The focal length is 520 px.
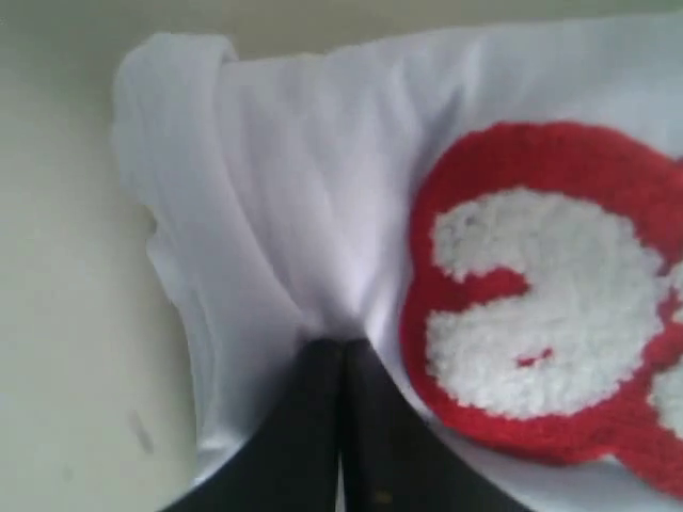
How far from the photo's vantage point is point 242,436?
12.4 centimetres

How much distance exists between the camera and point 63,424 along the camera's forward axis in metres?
0.160

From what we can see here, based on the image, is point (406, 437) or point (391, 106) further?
point (391, 106)

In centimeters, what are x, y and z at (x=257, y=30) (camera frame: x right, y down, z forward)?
(-2.0, -5.1, 12.9)

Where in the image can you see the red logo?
[534, 309]

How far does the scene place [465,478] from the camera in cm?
6.8

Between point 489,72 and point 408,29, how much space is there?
0.86 inches

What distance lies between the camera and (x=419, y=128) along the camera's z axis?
4.54 inches

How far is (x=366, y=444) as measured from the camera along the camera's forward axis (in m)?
0.077

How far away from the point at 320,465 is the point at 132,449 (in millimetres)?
108

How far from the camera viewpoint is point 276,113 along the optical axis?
0.376 feet

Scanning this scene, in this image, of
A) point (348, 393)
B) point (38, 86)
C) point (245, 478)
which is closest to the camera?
point (245, 478)

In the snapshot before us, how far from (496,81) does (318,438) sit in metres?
0.083

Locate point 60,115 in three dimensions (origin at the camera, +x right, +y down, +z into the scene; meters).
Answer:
(-0.075, -0.033, 0.142)

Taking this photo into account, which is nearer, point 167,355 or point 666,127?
point 666,127

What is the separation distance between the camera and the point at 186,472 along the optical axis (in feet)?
0.506

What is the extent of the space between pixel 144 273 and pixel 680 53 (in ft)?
0.455

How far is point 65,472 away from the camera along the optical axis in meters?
0.163
